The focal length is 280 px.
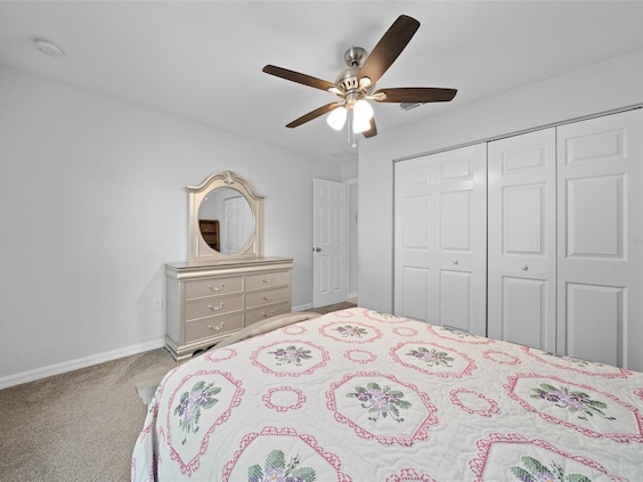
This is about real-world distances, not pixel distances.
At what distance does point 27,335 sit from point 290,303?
229 cm

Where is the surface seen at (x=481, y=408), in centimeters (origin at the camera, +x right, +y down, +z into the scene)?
(48, 51, 87)

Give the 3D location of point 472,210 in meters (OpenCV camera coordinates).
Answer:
(1.41, -0.29, 2.69)

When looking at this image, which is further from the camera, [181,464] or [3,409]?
[3,409]

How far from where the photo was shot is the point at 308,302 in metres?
4.23

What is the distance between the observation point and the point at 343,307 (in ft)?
14.7

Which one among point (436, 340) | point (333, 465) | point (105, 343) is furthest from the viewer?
point (105, 343)

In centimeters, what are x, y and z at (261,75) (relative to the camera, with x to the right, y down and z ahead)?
(-46, -127, 212)

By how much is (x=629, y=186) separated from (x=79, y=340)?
171 inches

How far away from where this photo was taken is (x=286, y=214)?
3900 millimetres

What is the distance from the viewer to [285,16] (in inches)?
61.4

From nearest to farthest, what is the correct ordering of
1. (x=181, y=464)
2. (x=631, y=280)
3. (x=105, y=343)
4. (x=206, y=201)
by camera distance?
1. (x=181, y=464)
2. (x=631, y=280)
3. (x=105, y=343)
4. (x=206, y=201)

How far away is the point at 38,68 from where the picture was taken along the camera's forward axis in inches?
78.1

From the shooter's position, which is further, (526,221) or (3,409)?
(526,221)

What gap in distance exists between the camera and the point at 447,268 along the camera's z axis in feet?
9.34

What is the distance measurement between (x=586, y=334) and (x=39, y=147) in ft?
14.5

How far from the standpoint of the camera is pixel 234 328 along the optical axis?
2.88 m

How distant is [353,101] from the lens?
1733 millimetres

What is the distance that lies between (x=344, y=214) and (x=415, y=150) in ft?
6.10

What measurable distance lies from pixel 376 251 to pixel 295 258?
4.08 ft

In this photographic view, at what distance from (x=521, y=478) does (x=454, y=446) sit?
133 millimetres

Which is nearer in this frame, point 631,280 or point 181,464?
point 181,464

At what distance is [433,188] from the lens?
2.93m
